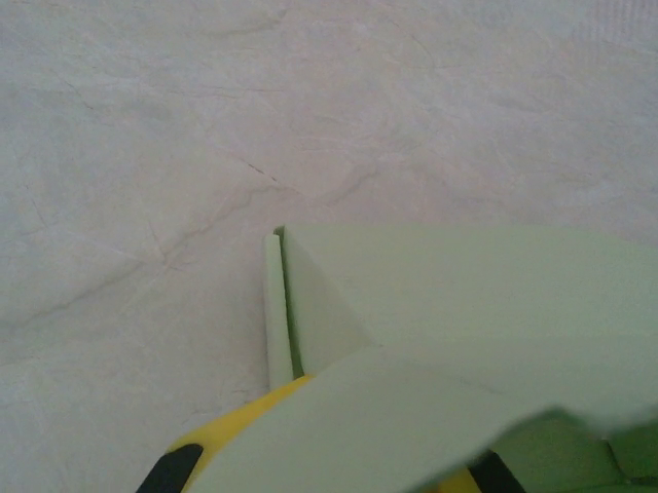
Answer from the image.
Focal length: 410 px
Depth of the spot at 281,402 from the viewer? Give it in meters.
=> 0.08m or so.
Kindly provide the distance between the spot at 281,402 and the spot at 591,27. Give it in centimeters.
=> The distance is about 44cm.
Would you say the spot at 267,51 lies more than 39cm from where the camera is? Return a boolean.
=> false
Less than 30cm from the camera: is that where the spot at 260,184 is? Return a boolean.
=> true
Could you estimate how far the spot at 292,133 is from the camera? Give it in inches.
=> It's about 9in away.
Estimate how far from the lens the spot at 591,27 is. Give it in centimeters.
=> That's 36cm.
